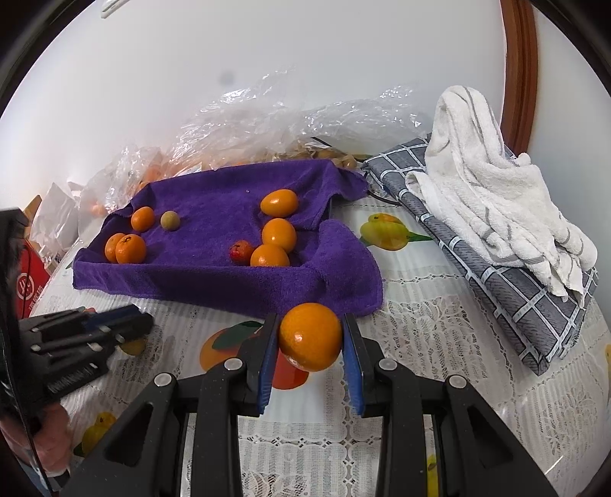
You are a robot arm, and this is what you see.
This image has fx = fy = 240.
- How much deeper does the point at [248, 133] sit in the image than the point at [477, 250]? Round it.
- Approximately 17 cm
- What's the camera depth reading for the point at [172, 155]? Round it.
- Approximately 34 cm
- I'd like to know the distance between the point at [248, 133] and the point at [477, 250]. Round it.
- Approximately 36 cm
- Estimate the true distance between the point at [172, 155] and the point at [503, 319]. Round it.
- Approximately 51 cm
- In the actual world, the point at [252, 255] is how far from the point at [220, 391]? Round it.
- Approximately 13 cm
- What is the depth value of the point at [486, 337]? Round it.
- Approximately 14 cm
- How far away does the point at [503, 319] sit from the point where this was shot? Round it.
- Approximately 13 cm
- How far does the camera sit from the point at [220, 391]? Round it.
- Approximately 6 cm
